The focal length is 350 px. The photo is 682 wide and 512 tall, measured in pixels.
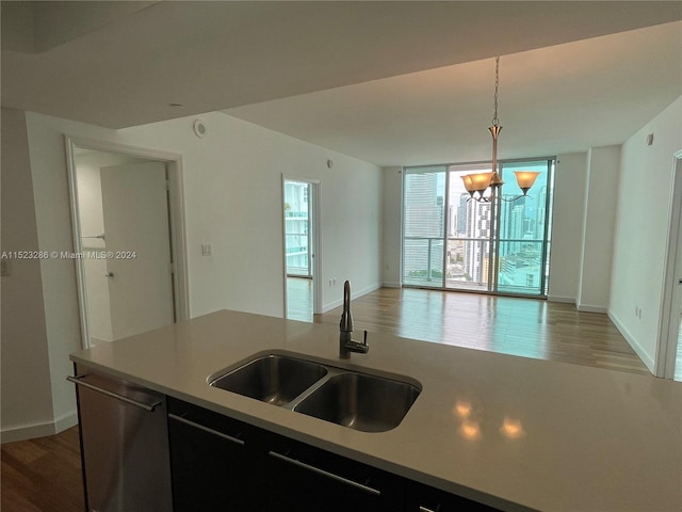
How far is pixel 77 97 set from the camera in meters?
2.04

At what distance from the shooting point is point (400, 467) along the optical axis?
2.79ft

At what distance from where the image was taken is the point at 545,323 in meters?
5.02

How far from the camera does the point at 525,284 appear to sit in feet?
22.1

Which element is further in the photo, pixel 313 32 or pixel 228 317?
pixel 228 317

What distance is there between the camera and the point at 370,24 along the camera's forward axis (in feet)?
4.22

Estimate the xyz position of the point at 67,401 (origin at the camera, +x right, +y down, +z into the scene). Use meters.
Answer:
(-2.04, 1.09, 2.60)

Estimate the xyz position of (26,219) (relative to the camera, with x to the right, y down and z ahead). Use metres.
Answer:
(-2.09, -0.24, 2.32)

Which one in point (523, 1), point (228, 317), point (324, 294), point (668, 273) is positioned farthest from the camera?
point (324, 294)

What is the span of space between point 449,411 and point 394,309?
190 inches

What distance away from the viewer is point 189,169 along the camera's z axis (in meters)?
3.25

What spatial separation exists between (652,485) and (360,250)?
611 centimetres

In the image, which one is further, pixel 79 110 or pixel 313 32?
pixel 79 110

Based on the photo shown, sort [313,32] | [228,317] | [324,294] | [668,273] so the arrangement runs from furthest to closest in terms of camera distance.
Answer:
1. [324,294]
2. [668,273]
3. [228,317]
4. [313,32]

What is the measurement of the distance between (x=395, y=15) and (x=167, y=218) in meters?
2.71

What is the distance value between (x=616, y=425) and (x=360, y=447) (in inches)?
29.5

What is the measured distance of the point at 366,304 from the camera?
20.5 feet

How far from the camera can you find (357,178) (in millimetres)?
6523

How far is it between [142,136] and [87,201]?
1.71 metres

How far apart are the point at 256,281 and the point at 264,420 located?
315cm

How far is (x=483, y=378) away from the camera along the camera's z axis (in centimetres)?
131

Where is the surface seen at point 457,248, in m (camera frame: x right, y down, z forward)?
(2.44, -0.17, 7.29)

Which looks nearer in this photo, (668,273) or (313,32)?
(313,32)
